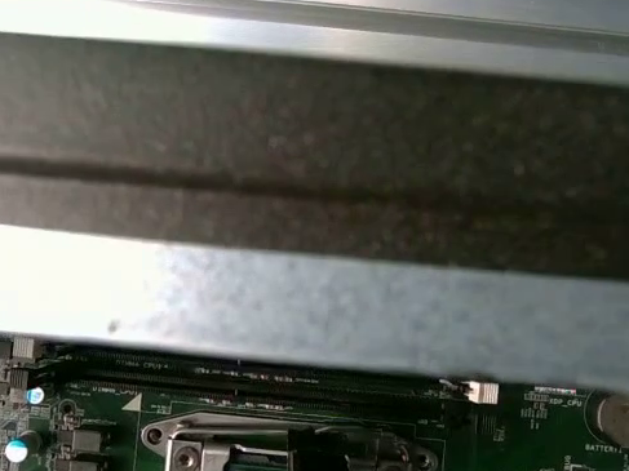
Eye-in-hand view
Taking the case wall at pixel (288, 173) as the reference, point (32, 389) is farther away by 5.2 inches.
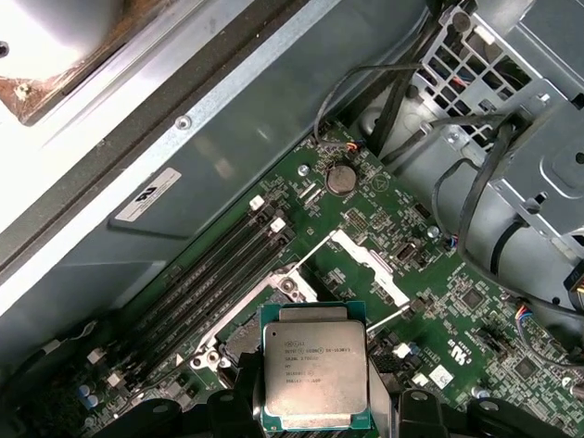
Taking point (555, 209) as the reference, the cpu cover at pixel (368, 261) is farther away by 3.2 inches.
